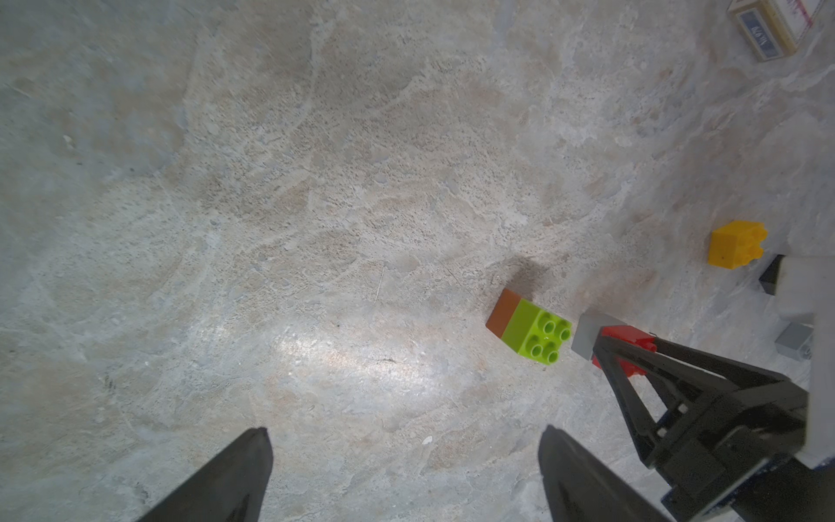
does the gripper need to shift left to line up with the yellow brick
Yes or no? no
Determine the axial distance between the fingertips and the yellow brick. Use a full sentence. In the pointing direction, the distance still to close between the jaws and the yellow brick is 17.4 cm.
